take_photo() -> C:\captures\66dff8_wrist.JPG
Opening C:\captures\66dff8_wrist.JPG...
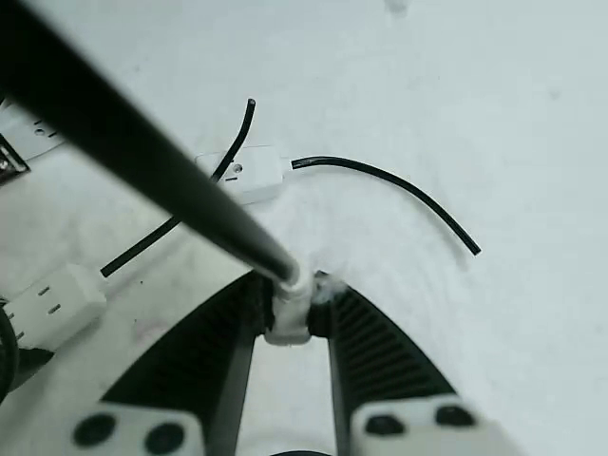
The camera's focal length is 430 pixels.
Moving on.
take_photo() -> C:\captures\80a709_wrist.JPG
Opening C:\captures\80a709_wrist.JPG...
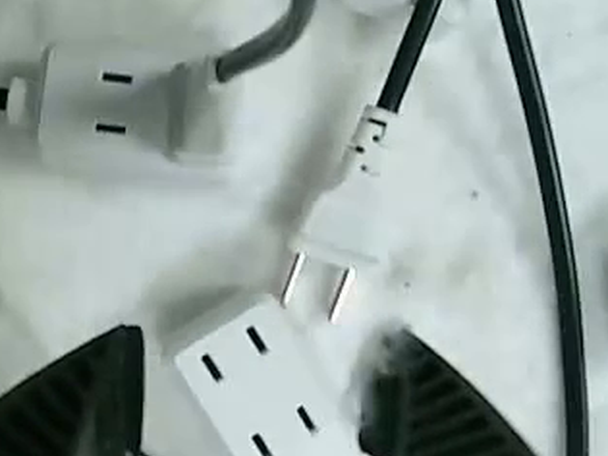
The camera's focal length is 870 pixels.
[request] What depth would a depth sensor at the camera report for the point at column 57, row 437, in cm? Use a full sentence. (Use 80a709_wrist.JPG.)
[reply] The point at column 57, row 437 lies at roughly 10.5 cm from the camera.
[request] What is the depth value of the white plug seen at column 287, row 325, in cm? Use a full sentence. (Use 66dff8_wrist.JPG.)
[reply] The range from the camera to the white plug seen at column 287, row 325 is 12.2 cm.
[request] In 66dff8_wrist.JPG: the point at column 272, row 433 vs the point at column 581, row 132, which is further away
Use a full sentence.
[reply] Between the point at column 272, row 433 and the point at column 581, row 132, the greater distance from the camera belongs to the point at column 581, row 132.
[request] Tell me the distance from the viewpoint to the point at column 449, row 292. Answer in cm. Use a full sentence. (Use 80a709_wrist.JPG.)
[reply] From where the picture was taken, the point at column 449, row 292 is about 21.6 cm away.
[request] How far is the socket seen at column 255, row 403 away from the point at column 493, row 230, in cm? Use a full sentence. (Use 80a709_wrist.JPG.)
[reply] The distance from the socket seen at column 255, row 403 to the point at column 493, row 230 is 7.3 cm.
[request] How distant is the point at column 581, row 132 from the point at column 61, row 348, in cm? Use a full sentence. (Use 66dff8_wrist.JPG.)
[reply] The point at column 581, row 132 lies at a distance from the point at column 61, row 348 of about 33.6 cm.
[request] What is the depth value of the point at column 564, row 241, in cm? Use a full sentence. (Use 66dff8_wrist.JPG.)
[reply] The point at column 564, row 241 is at a depth of 24.5 cm.
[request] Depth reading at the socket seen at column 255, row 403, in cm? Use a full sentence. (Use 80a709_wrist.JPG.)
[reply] The socket seen at column 255, row 403 sits 19.0 cm from the camera.
